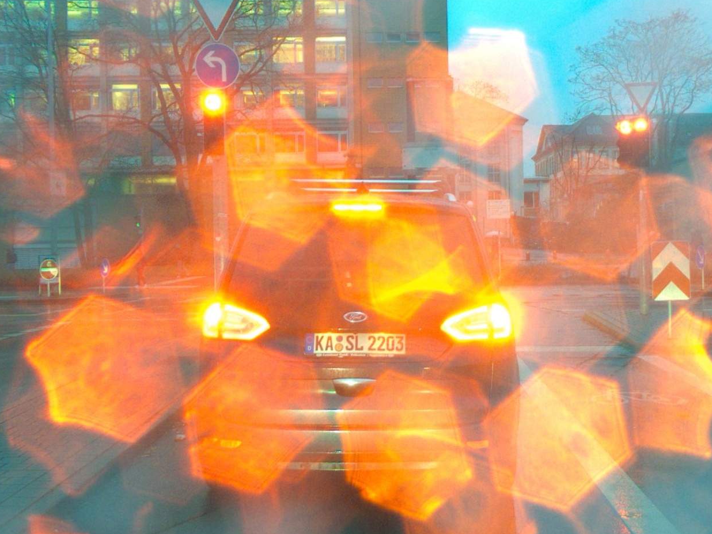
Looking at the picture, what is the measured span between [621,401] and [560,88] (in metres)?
5.54

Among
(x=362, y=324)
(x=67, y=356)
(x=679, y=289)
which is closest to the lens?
(x=362, y=324)

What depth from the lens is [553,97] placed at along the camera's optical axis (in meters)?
15.4

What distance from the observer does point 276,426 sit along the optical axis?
184 inches

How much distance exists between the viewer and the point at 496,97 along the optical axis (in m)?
15.7

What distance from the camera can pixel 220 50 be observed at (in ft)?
41.3

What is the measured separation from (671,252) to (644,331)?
1.07 m

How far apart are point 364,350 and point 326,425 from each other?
1.32 ft

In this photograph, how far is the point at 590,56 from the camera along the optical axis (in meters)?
15.2

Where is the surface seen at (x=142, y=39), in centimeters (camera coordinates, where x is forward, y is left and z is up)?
(1242, 281, 286)

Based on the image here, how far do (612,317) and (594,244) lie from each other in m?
0.97

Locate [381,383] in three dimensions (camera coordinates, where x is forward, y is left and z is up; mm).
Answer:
(4698, -127, -556)

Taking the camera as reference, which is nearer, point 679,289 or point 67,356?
point 679,289

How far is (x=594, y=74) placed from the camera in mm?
15250

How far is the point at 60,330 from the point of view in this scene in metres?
29.3

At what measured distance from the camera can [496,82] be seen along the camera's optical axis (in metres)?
15.5

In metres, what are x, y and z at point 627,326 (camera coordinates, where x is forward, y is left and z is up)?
(12.30, -3.65, -0.77)

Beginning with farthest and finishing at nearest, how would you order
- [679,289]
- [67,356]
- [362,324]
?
[67,356] > [679,289] > [362,324]

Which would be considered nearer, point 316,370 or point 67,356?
point 316,370

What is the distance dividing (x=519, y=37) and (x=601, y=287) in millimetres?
5095

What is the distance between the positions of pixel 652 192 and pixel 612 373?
2.38 meters

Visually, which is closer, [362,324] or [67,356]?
[362,324]

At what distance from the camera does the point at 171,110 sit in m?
12.6
